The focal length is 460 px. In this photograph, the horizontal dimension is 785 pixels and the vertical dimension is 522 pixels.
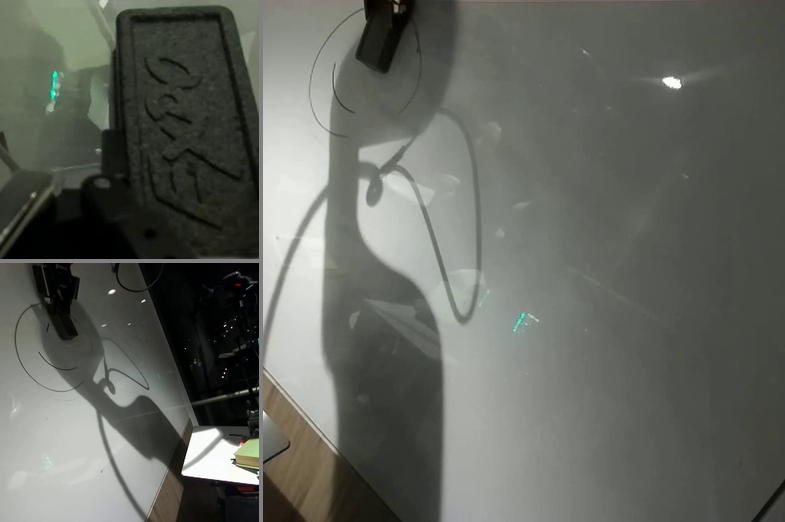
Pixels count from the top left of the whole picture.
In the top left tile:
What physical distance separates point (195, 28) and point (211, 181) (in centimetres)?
6.7

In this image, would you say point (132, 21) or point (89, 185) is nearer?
point (89, 185)

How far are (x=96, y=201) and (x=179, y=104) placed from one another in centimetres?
6.0

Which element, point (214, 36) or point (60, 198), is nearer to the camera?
point (60, 198)

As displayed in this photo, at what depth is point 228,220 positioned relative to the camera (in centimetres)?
14.1

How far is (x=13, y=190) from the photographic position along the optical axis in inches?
4.59

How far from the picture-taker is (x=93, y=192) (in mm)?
119

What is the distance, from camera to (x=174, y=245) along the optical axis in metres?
0.092

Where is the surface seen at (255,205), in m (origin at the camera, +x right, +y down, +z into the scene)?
(0.038, 0.023, 0.143)

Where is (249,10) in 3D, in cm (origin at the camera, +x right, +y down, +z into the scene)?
(7.0, -6.9, 26.8)

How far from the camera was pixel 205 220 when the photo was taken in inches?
5.51

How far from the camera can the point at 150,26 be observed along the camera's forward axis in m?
0.183

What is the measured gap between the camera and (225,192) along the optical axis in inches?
5.72

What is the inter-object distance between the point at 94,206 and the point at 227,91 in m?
0.076

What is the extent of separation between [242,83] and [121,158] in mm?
55

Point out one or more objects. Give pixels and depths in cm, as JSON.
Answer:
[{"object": "black block-shaped eraser", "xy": [183, 116], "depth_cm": 15.9}]

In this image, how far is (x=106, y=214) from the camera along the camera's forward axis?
0.343 feet
